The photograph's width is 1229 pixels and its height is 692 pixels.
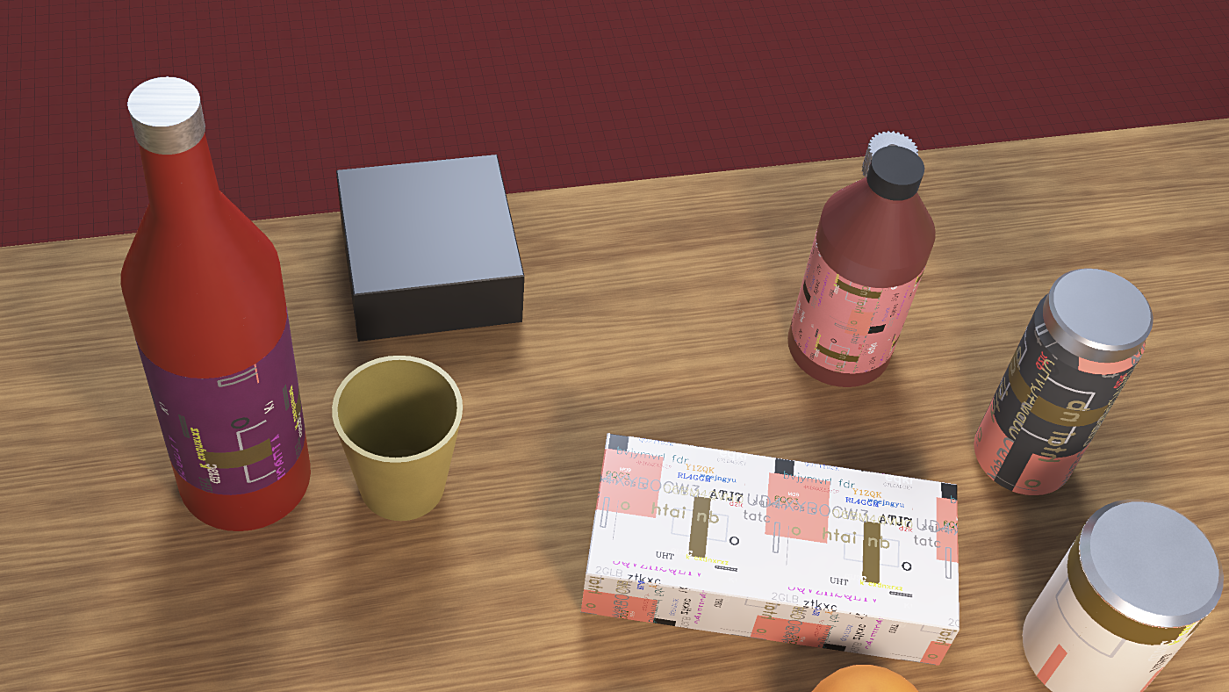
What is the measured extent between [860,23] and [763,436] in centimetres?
164.8

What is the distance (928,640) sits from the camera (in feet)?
2.735

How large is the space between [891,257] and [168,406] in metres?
0.404

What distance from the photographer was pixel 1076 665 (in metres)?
0.816

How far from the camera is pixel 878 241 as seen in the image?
868 mm

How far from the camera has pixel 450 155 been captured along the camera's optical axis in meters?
2.211

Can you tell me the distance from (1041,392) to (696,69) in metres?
1.579

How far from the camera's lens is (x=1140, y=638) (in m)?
0.774

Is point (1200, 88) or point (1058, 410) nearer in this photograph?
point (1058, 410)

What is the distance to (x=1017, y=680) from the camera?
2.803 ft

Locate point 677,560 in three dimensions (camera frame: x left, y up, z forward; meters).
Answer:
(-0.034, -0.117, 0.831)

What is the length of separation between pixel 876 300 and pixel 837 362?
0.212 feet

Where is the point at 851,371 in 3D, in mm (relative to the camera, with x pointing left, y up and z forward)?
(-148, -16, 953)

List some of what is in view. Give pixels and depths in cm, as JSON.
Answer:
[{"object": "cup", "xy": [398, 426], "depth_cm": 89.4}, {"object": "bottle", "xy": [212, 327], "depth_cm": 72.4}]

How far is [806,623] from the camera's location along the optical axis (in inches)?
32.87

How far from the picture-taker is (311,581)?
33.73 inches

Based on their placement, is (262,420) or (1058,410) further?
(1058,410)
